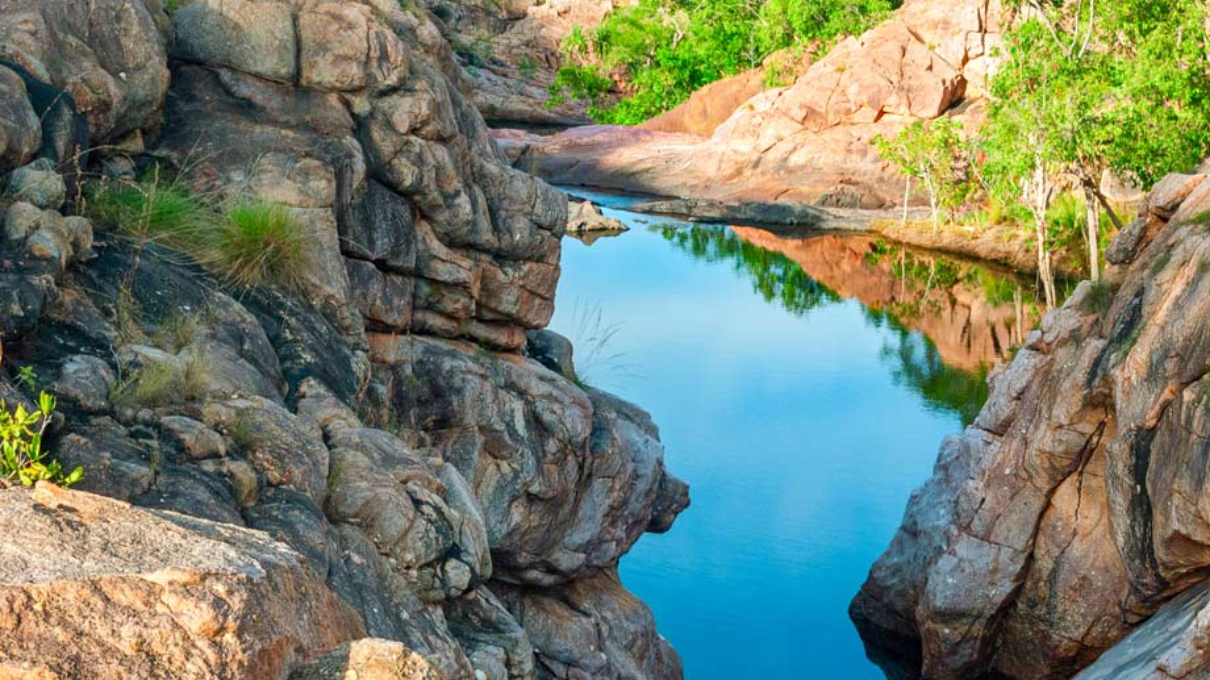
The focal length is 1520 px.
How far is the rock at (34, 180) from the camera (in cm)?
909.4
